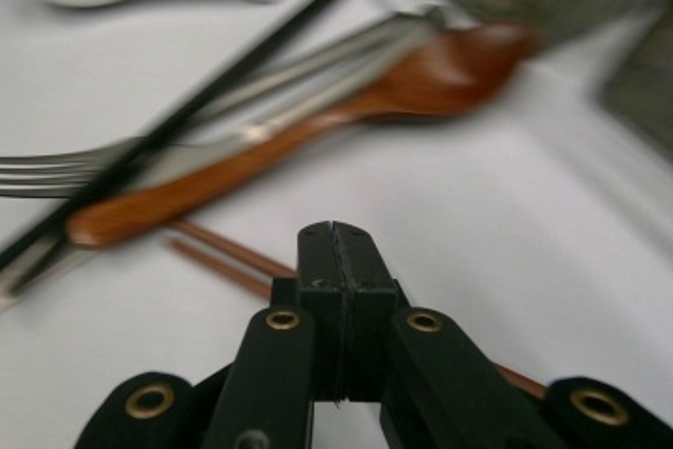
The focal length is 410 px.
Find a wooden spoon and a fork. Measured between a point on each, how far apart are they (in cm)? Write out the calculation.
Wooden spoon: at (447, 77), depth ≈ 15.1 cm
Fork: at (49, 174), depth ≈ 15.0 cm
Difference in the image plane ≈ 15.3 cm
Depth difference = 15.1 - 15.0 = 0.1 cm
Total distance = sqrt(difference in the image plane^2 + depth difference^2) = sqrt(15.3^2 + 0.1^2) = 15.3 cm
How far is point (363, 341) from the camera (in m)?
0.07
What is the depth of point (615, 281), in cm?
12.2
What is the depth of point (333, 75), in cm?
17.3
